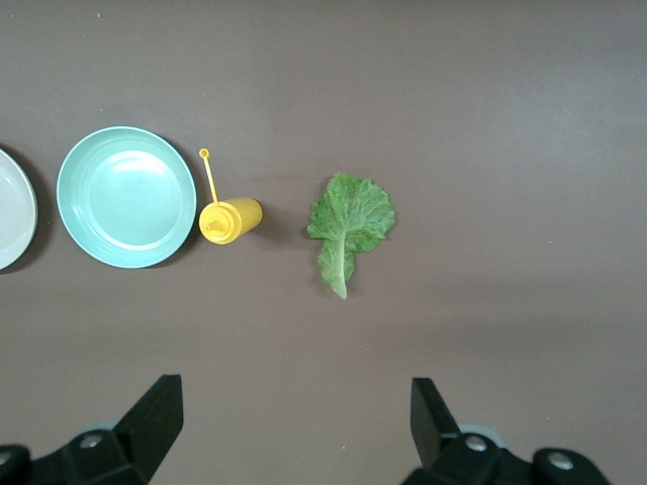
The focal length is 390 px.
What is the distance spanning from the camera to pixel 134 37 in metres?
0.541

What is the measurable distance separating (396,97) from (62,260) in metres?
0.552

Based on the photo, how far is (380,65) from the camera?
0.540 metres

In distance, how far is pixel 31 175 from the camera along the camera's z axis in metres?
0.571

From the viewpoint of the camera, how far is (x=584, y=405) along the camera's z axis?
1.988ft

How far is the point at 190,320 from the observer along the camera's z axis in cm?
59.9

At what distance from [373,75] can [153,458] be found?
530 millimetres

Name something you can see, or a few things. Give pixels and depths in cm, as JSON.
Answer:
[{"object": "beige plate", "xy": [8, 217], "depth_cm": 56.9}, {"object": "yellow squeeze bottle", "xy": [230, 219], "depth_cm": 42.5}, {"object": "mint green plate", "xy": [126, 197], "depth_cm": 56.8}, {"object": "green lettuce leaf", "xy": [349, 222], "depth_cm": 55.2}]

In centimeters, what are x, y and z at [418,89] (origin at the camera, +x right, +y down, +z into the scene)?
(12.8, -21.6, 54.3)

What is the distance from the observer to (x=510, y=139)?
21.68 inches

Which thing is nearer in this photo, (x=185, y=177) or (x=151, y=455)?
(x=151, y=455)

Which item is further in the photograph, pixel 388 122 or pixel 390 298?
pixel 390 298

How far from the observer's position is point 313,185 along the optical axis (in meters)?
0.566

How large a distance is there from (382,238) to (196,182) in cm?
28.2

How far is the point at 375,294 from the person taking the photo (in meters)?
0.588

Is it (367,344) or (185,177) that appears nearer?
(185,177)

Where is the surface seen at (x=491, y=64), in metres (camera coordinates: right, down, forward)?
(0.229, -0.249, 0.537)

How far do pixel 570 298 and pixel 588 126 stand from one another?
0.250 meters
